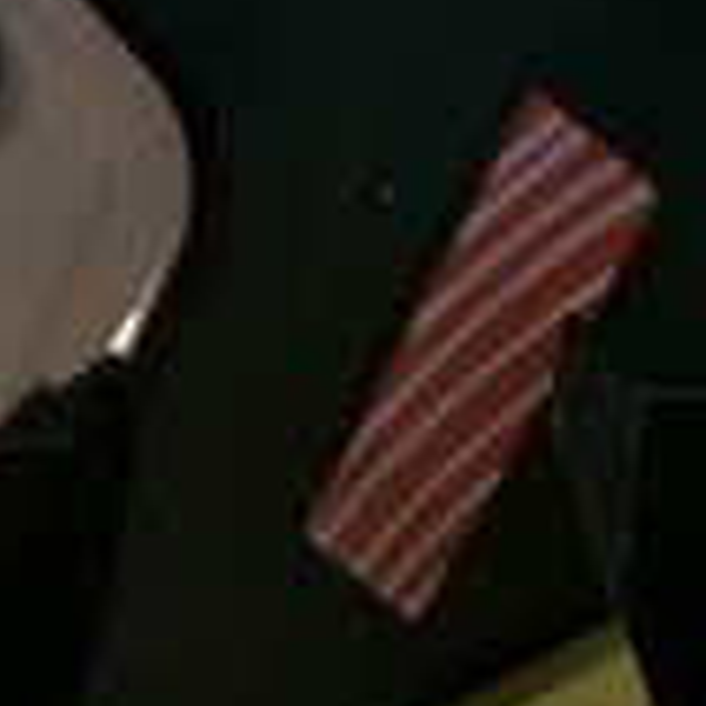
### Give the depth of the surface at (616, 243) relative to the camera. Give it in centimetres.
18.0 cm.

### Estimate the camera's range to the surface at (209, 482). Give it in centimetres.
20.9 cm.

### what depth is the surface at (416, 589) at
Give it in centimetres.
20.2 cm.

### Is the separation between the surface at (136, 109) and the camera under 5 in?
Nope.

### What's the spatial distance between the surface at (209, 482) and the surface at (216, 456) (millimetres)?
5 mm.

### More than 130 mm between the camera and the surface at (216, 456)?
Yep.

